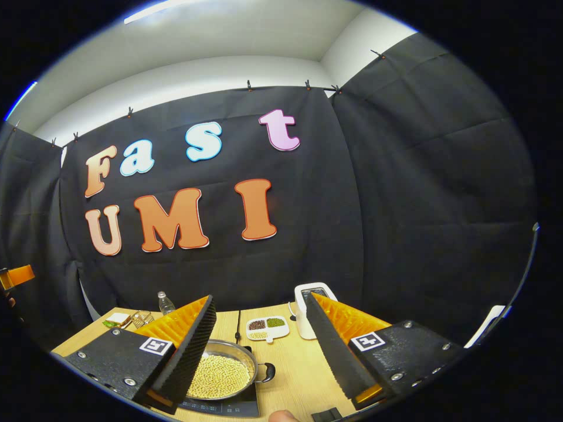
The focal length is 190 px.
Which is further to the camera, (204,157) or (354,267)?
(354,267)

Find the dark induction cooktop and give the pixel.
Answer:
(226,408)

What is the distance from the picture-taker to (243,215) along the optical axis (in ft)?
2.703

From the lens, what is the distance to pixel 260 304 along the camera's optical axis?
82.0 cm

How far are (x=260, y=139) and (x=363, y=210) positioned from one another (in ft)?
2.194

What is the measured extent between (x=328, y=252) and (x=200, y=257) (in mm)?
617

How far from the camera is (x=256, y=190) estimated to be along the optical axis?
0.839 meters

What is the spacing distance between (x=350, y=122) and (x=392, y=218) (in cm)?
65.0

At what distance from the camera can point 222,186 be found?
0.807m

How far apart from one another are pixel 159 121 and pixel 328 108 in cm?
98.8

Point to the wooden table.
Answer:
[291,375]

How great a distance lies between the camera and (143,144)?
717 mm

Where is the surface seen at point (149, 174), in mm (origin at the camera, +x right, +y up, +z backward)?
(-632, 207, -725)

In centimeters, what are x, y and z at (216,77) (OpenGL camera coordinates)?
(-40.2, 106.0, -91.4)

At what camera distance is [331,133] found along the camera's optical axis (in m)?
0.948

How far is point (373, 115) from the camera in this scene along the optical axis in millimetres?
809

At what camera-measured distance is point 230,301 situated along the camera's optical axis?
2.594ft

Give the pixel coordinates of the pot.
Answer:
(222, 375)

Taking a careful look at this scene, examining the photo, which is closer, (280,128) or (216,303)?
(216,303)
